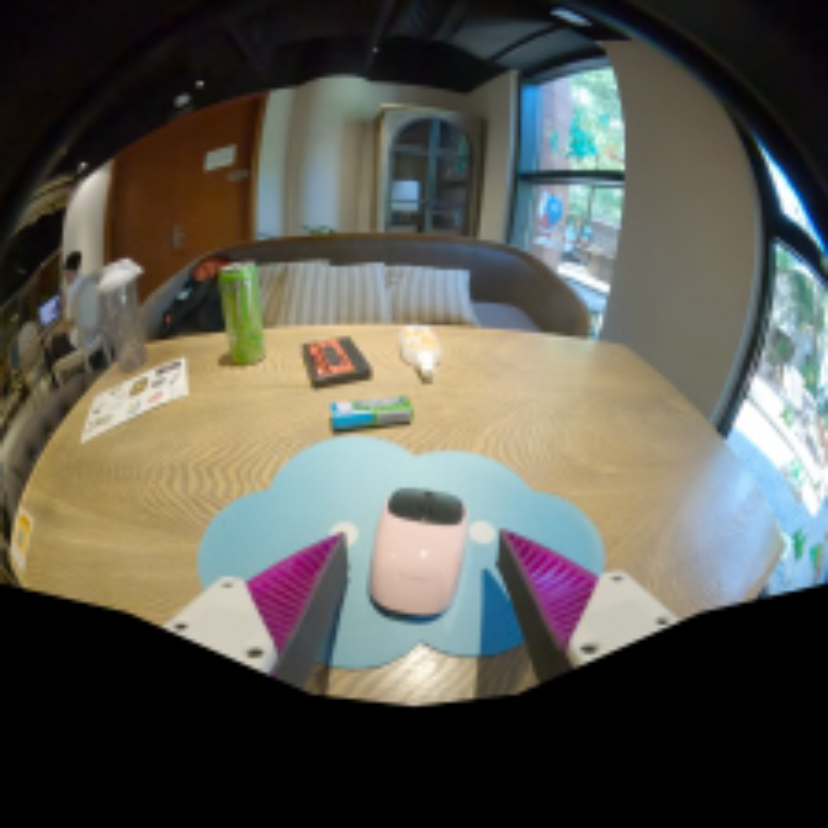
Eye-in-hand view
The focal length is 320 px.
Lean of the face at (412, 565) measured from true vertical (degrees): 68
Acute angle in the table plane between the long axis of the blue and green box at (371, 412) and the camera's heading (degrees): 71
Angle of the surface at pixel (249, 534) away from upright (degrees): 90
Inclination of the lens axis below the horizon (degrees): 35
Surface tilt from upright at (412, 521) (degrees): 83
